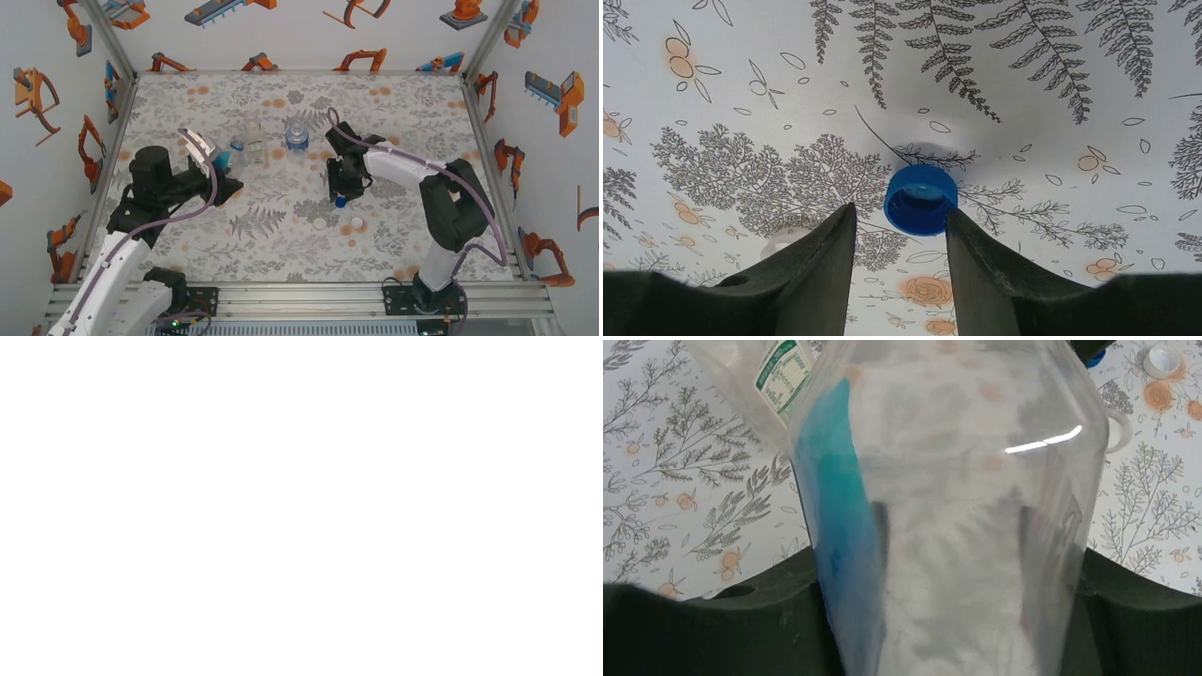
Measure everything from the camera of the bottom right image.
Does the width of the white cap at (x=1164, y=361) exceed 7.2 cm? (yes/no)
no

